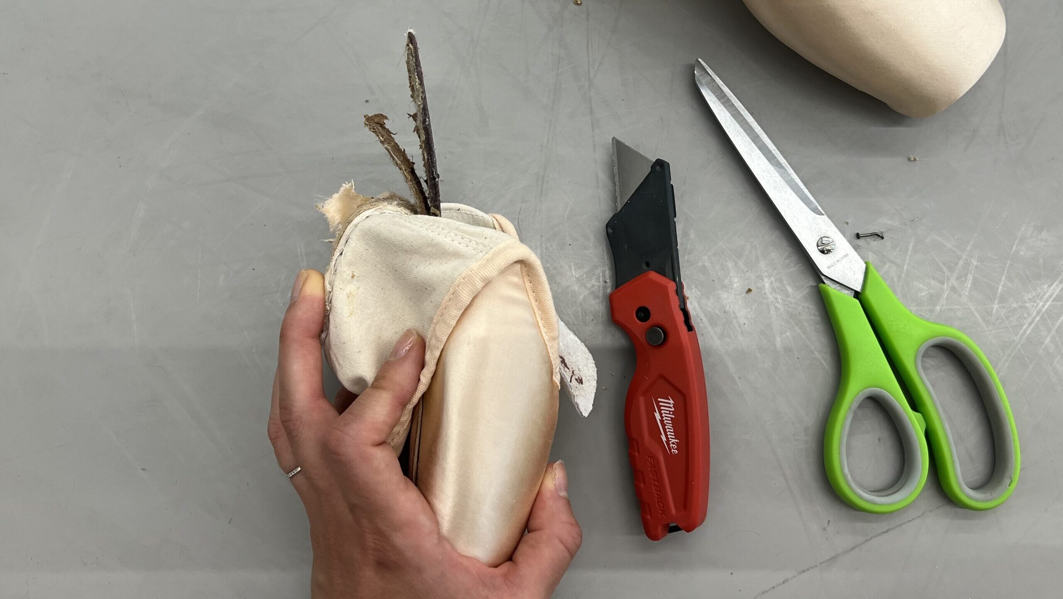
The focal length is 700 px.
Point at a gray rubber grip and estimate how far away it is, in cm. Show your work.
Location: (992, 412)
Opposite edges: (947, 337), (1000, 495)
Size in pixels = √((1000 − 947)² + (495 − 337)²) = 167 px
Real size ≈ 7.2 cm
Depth = focal length × real size / size in pixels = 700 × 7.2 / 167 = 30.2 cm
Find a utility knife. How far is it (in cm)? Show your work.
Location: (657, 351)
Opposite edges: (625, 144), (676, 530)
Size in pixels = √((676 − 625)² + (530 − 144)²) = 389 px
Real size ≈ 16.3 cm
Depth = focal length × real size / size in pixels = 700 × 16.3 / 389 = 29.3 cm
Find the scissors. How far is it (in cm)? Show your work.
Location: (873, 342)
Opposite edges: (701, 61), (975, 508)
Size in pixels = √((975 − 701)² + (508 − 61)²) = 524 px
Real size ≈ 22.6 cm
Depth = focal length × real size / size in pixels = 700 × 22.6 / 524 = 30.2 cm
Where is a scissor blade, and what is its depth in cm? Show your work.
Location: (784, 187)
Opposite edges: (694, 64), (858, 289)
Size in pixels = √((858 − 694)² + (289 − 64)²) = 278 px
Real size ≈ 12.6 cm
Depth = focal length × real size / size in pixels = 700 × 12.6 / 278 = 31.7 cm
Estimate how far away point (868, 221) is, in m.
0.33
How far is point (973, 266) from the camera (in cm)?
32.6
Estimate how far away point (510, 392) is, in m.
0.24
